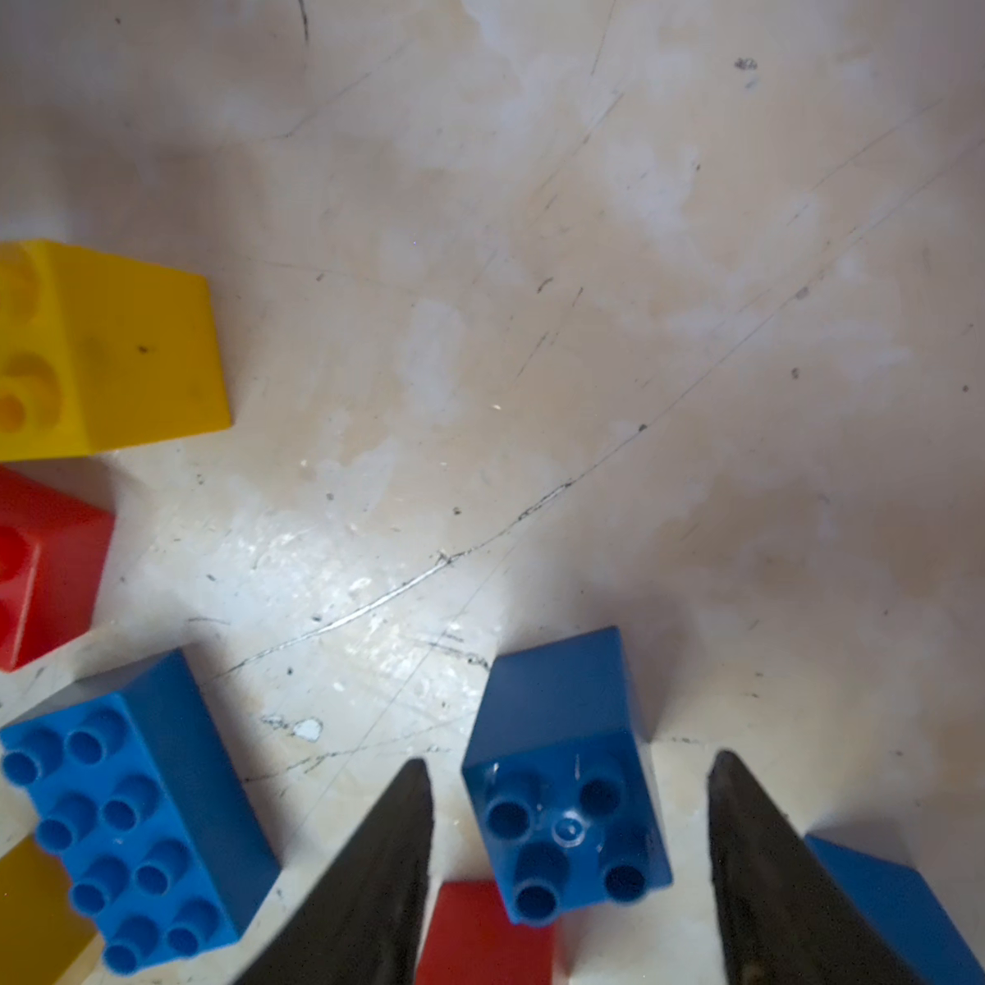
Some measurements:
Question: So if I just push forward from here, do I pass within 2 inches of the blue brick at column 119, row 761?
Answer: no

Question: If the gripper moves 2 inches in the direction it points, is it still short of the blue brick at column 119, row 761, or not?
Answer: no

